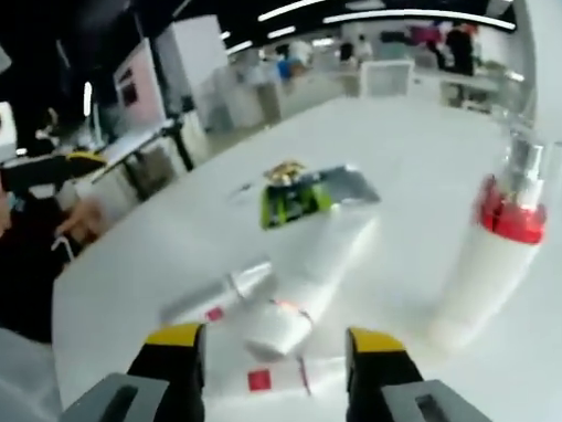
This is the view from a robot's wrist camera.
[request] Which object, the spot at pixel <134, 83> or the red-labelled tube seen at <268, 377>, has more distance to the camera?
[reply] The spot at pixel <134, 83>.
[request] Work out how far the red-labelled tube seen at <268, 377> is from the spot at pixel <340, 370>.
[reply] Approx. 48 mm.
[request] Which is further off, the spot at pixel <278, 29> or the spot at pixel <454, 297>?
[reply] The spot at pixel <278, 29>.
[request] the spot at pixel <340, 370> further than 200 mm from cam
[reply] No.
